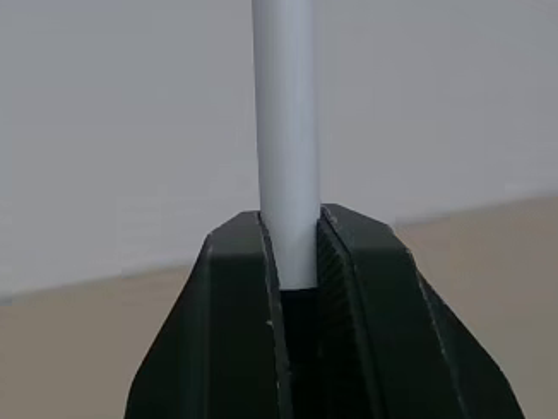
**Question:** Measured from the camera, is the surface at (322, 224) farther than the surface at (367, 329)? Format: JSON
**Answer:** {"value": true}

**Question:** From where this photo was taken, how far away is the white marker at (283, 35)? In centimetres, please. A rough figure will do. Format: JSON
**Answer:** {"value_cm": 9}

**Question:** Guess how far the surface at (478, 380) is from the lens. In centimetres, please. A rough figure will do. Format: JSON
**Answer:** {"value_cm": 7}

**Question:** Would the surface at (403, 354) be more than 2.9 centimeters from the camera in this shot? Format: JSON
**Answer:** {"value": true}

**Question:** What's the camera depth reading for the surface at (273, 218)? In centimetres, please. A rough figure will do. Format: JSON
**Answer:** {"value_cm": 9}

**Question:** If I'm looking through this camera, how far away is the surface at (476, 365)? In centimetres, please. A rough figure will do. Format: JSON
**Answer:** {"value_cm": 7}

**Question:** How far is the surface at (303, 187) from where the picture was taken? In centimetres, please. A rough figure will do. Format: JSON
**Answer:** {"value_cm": 9}

